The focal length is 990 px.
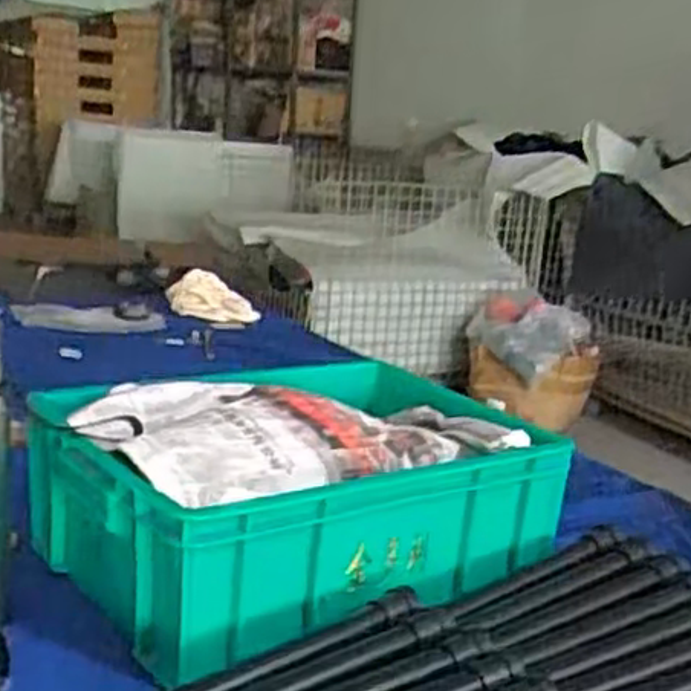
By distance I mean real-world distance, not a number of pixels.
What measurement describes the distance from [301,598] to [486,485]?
0.185 meters

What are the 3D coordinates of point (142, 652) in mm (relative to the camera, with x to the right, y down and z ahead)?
(-150, 229, 731)

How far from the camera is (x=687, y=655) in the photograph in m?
0.709

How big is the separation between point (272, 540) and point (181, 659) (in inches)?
4.37

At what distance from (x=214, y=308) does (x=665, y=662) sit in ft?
4.130

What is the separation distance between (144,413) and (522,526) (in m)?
0.351

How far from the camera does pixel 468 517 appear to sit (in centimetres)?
82.7

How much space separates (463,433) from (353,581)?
0.196 m

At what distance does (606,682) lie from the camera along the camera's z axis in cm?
67.5

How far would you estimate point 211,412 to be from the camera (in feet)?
2.777

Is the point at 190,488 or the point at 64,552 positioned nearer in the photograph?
the point at 190,488

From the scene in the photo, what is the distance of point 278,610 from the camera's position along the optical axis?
739 mm

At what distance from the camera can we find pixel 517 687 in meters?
0.645

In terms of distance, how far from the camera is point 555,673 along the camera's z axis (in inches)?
26.56

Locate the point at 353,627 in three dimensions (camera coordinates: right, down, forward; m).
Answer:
(0.006, 0.206, 0.709)

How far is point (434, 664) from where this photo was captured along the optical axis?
66.7 centimetres

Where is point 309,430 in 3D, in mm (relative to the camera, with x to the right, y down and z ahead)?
(-29, 72, 825)

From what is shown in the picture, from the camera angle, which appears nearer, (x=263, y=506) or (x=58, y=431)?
(x=263, y=506)

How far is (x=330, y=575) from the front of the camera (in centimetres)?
75.0

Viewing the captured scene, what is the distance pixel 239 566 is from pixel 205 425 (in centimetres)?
14.7

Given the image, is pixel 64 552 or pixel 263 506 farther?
pixel 64 552
